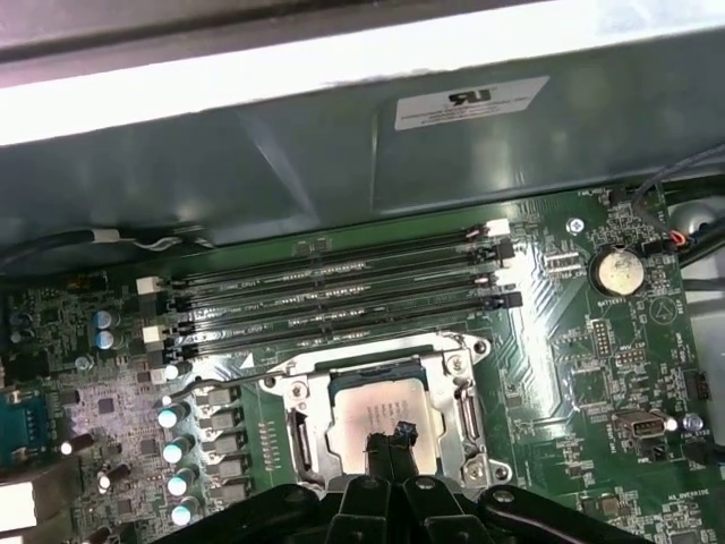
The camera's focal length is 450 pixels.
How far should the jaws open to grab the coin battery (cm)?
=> 2.4
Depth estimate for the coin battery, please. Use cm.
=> 19.8
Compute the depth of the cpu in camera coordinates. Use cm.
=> 19.3
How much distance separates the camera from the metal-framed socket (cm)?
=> 19.6
